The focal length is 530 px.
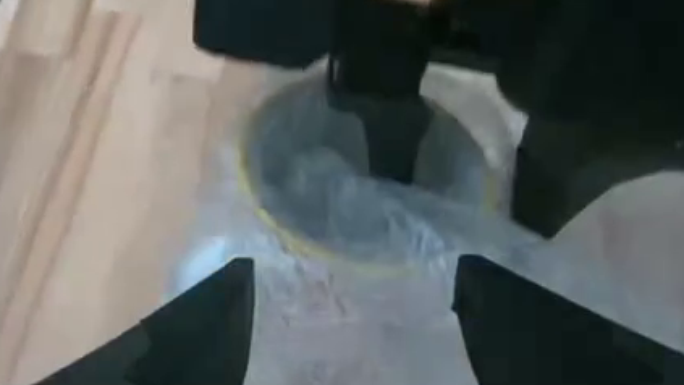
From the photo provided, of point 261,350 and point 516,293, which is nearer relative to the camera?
point 516,293

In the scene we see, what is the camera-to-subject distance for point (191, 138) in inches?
11.42

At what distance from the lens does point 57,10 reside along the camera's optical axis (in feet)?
1.007

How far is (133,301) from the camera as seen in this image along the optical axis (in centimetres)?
24.9

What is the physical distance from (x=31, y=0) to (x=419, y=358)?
0.308 meters

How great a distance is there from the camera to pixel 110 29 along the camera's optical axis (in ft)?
1.013

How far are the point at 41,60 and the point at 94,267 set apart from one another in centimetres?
13.2

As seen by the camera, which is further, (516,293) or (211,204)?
(211,204)

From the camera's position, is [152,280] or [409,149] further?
[152,280]

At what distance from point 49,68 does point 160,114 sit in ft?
0.234

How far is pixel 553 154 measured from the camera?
0.582ft

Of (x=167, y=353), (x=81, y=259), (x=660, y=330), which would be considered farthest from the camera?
(x=660, y=330)

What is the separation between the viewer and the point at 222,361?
0.078 metres

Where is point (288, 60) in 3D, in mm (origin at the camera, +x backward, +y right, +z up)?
(-144, -15, 36)

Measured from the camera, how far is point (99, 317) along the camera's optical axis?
0.799 ft

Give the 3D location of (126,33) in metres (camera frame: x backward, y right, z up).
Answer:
(-0.310, -0.132, 0.098)

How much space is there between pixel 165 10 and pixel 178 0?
11mm

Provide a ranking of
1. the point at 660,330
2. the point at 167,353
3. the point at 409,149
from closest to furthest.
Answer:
the point at 167,353 → the point at 409,149 → the point at 660,330

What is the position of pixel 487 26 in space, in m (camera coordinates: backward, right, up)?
(-0.147, 0.040, 0.046)

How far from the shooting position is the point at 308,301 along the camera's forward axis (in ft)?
0.864

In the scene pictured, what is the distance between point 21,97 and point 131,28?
0.077 meters

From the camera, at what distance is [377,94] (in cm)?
15.5

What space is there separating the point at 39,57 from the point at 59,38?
0.017 m
